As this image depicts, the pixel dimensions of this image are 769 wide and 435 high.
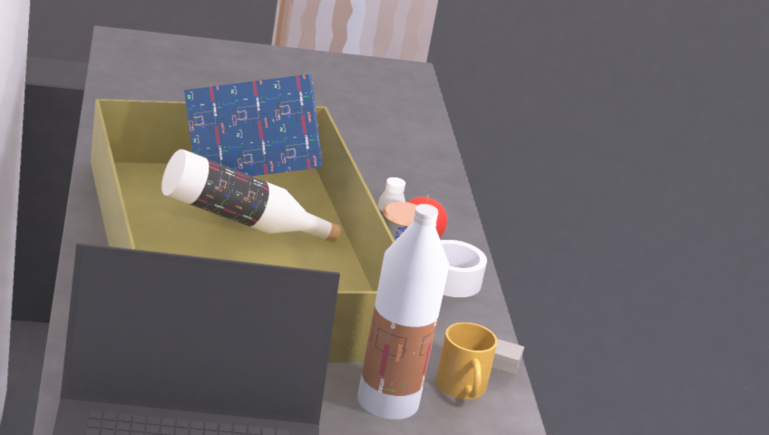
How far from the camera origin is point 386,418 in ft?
7.201

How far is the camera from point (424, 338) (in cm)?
214.3

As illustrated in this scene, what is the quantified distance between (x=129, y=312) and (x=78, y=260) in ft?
0.312

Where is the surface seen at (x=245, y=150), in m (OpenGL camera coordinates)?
(-0.226, 0.108, -2.564)

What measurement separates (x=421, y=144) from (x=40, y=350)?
1.300 metres

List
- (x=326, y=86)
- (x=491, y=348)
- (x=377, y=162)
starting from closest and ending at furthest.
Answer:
(x=491, y=348) → (x=377, y=162) → (x=326, y=86)

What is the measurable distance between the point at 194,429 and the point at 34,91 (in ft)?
5.568

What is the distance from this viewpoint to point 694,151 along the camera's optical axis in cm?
542.9

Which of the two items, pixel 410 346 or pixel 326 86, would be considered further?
pixel 326 86

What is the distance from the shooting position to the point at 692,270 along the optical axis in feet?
15.366

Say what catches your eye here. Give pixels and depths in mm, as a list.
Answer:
- box (257, 125): 2561 mm
- mug (466, 361): 2236 mm

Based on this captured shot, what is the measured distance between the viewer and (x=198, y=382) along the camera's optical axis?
82.98 inches

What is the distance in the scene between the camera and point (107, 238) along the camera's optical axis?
2489 mm

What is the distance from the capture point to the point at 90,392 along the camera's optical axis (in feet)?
6.877

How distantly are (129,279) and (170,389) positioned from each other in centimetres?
16.0

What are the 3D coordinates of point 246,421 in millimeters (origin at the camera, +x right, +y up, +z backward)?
(-185, -274, -2116)

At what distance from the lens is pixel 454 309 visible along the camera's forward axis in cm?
247.7

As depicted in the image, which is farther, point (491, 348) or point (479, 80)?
point (479, 80)
